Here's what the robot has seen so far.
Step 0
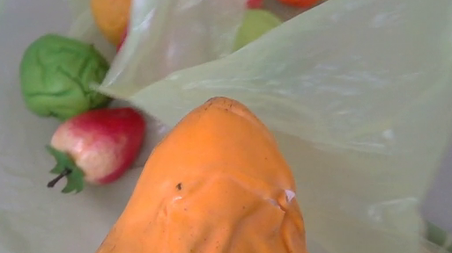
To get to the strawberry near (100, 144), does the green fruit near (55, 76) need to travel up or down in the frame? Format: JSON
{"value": "down"}
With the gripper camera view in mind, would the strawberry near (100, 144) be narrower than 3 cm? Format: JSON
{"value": false}
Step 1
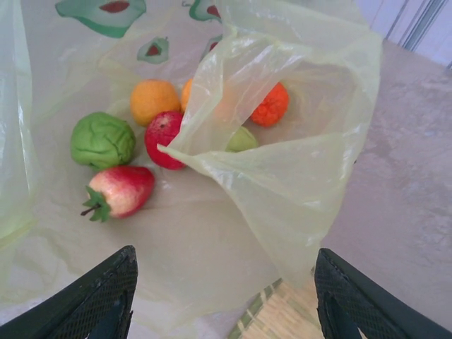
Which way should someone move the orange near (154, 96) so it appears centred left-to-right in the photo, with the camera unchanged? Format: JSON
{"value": "right"}
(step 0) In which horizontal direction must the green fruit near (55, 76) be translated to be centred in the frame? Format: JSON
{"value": "right"}
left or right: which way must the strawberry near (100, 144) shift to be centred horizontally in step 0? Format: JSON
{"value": "right"}
